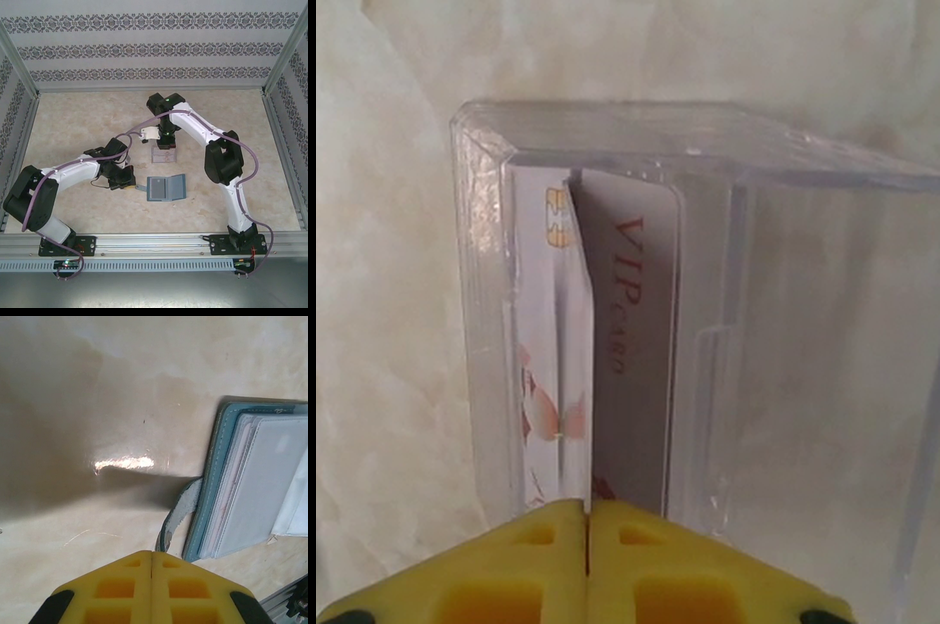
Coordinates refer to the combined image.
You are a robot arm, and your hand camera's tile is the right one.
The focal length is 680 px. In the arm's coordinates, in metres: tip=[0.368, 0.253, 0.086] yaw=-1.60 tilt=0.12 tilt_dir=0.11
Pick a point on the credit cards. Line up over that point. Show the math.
Credit cards: at (638, 360)
Spot straight below the gripper: (591, 407)
Gap right in the picture ≈ 0.008 m
Gap up in the picture ≈ 0.010 m
Picture right, in the arm's axes = (cos(yaw), sin(yaw)) = (cos(-1.60), sin(-1.60)) = (-0.029, -1.000)
Picture up, in the arm's axes = (-sin(yaw), cos(yaw)) = (1.000, -0.029)
Move = gap right · picture right + gap up · picture up = 0.008 · (-0.029, -1.000) + 0.010 · (1.000, -0.029) = (0.010, -0.008) m
Target = tip + move = (0.368, 0.253) + (0.010, -0.008) = (0.378, 0.245) m
Length of the move = √(0.010² + (-0.008)²) = 0.013 m
Lined up to begin with (within 0.02 m)? 0.013 < 0.02, so yes
